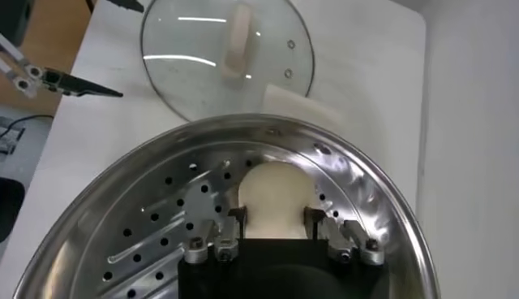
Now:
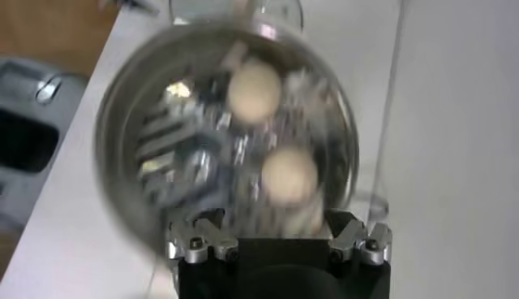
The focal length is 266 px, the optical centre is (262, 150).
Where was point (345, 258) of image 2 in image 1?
on the gripper
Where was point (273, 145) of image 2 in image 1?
hidden
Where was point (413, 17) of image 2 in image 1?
[446, 41]
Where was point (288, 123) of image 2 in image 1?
hidden
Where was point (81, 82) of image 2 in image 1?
[48, 126]
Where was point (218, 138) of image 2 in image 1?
hidden
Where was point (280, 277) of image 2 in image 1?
on the gripper
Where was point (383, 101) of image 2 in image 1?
[417, 148]
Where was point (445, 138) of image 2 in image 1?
[492, 188]
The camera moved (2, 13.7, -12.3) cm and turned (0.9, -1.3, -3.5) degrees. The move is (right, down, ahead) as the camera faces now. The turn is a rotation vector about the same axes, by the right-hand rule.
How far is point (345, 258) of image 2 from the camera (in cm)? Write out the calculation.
Match in image 1: it moves with the camera, so can't triangulate
Estimated depth ≈ 14.5 cm
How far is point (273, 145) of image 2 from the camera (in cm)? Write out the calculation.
Match in image 1: hidden, so can't triangulate
Estimated depth ≈ 37.4 cm
